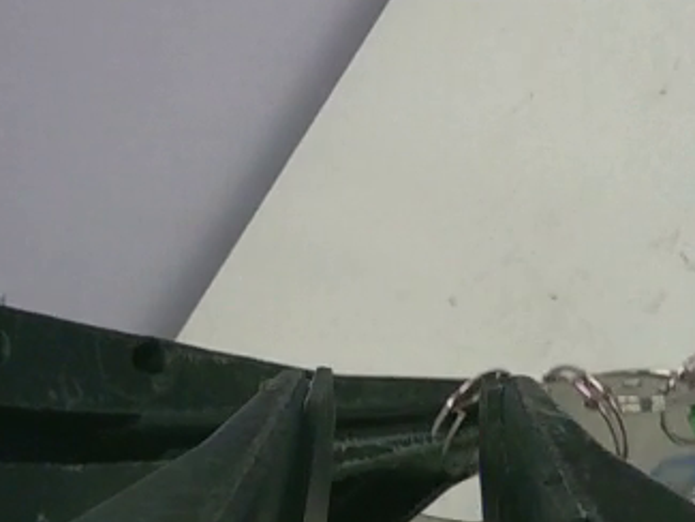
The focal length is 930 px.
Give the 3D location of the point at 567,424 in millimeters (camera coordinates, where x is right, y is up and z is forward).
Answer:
(27, -20, 112)

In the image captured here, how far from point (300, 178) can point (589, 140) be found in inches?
9.71

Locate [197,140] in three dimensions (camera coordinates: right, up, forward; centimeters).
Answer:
(-11.3, 9.2, 72.5)

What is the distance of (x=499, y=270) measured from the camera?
0.572 metres

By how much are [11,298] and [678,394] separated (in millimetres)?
573

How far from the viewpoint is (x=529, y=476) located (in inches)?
3.98

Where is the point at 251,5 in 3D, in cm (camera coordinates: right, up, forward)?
(-7.2, 19.5, 72.1)

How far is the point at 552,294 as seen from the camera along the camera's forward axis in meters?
0.539

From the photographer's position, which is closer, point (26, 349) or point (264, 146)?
point (26, 349)

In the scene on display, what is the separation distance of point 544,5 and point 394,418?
0.529 metres

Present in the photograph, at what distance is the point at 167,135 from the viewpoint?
2.325 feet

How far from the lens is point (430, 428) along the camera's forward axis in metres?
0.191

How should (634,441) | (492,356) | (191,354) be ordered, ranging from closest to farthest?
(634,441) → (191,354) → (492,356)

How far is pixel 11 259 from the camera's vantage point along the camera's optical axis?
65.9 cm

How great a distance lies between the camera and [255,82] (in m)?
0.742

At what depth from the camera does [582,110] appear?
1.937 ft

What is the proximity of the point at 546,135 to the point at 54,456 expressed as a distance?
1.524 ft

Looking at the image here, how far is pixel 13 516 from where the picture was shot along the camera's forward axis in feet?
0.583

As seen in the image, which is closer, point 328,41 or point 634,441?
point 634,441

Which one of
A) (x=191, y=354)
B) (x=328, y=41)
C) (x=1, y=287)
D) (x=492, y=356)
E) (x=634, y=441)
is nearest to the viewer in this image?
(x=634, y=441)

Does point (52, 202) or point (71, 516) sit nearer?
point (71, 516)

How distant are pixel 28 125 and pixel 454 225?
0.960 ft

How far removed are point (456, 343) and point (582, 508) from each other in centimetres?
48.4
